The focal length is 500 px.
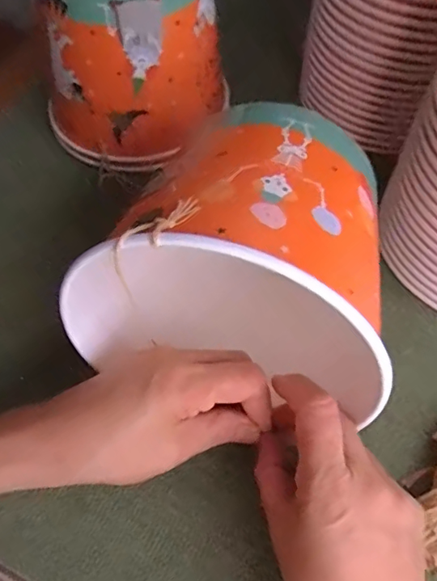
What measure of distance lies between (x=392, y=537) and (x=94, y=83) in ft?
1.171

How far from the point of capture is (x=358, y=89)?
42.9 centimetres

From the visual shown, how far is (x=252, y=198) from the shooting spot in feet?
0.720

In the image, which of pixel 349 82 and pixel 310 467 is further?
pixel 349 82

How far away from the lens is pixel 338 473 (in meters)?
0.229

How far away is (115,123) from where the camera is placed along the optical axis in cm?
40.5

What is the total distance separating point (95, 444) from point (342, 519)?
0.392 ft

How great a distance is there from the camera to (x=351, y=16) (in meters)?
0.399

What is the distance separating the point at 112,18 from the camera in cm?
34.3

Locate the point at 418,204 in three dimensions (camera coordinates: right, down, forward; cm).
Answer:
(13.2, -5.7, 34.3)

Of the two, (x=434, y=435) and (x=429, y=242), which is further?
(x=429, y=242)

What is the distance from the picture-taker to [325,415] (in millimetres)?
238

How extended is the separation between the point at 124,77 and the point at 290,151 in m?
0.186

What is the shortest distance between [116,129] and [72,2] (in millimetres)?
95

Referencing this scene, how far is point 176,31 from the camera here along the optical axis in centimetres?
36.5

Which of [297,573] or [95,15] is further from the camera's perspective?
[95,15]

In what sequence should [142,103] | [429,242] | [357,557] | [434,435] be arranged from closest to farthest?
[357,557], [434,435], [429,242], [142,103]

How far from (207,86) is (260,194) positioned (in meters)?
0.230

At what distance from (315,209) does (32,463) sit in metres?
0.179

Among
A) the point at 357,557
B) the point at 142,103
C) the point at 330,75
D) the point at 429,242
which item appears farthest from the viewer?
the point at 330,75

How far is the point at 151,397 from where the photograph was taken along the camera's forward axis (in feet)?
0.797

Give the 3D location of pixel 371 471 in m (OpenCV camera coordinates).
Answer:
(0.072, 0.087, 0.238)

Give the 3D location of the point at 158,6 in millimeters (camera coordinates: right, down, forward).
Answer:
(-41, -190, 345)
